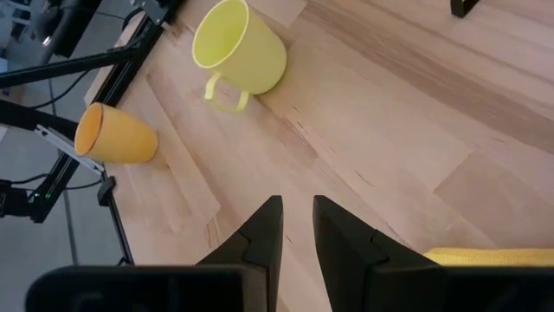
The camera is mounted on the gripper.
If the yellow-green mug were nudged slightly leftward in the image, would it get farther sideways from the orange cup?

No

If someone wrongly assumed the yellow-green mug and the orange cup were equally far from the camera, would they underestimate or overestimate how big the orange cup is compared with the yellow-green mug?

Underestimate

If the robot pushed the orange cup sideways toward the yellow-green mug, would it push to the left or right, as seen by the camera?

Right

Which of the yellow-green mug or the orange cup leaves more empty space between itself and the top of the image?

The orange cup

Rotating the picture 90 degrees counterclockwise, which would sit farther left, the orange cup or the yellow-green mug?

The yellow-green mug

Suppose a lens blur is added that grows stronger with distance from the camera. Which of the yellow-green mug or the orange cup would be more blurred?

The orange cup

